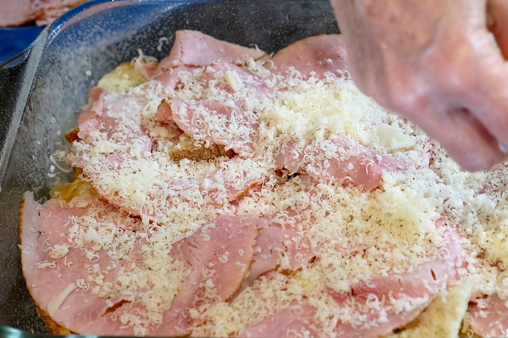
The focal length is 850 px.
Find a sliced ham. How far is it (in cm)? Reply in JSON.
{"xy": [91, 261], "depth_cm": 37.1}
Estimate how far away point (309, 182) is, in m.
0.391
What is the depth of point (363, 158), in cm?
38.5
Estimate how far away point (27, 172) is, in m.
0.400
